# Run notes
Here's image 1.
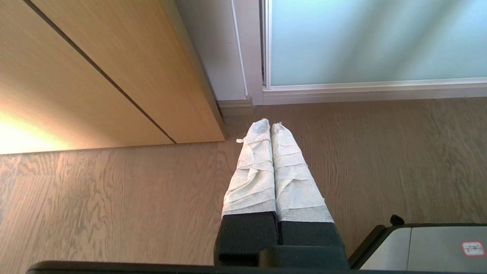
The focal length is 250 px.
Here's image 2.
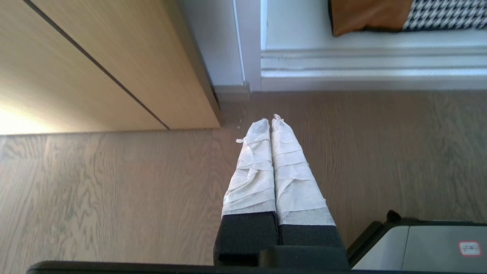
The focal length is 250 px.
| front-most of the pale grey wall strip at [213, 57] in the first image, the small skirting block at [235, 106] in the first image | The pale grey wall strip |
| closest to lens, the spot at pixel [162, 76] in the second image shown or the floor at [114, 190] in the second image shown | The spot at pixel [162, 76] in the second image shown |
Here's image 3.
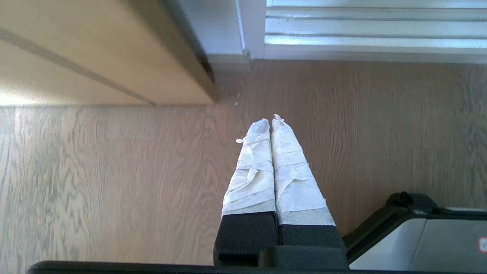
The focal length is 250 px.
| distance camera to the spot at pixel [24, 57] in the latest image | 12.4 inches |
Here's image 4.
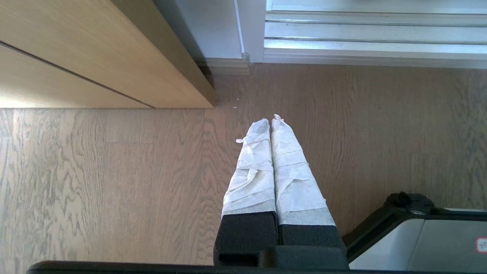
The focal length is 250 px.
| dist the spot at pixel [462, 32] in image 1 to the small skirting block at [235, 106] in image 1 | 22.5 inches |
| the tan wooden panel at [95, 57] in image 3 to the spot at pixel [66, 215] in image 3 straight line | 20.8 inches |
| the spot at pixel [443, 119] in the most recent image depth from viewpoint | 24.4 inches |
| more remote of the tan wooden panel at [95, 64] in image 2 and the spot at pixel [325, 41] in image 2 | The spot at pixel [325, 41] in image 2 |
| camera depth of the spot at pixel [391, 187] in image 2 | 26.6 inches |
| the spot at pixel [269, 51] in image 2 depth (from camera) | 28.9 inches |
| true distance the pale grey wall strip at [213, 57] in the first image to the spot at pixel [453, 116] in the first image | 29.0 inches |
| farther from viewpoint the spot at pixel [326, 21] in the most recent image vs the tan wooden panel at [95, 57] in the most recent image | The spot at pixel [326, 21] in the most recent image |
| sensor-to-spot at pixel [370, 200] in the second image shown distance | 26.3 inches |
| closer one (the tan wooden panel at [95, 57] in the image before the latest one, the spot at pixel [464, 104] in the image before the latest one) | The tan wooden panel at [95, 57] in the image before the latest one |
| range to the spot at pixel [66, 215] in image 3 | 25.5 inches |
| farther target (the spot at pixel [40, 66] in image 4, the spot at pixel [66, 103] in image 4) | The spot at pixel [66, 103] in image 4 |
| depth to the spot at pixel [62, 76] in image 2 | 17.5 inches |
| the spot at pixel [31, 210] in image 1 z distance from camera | 29.5 inches |
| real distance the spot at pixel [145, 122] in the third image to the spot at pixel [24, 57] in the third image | 13.2 inches |
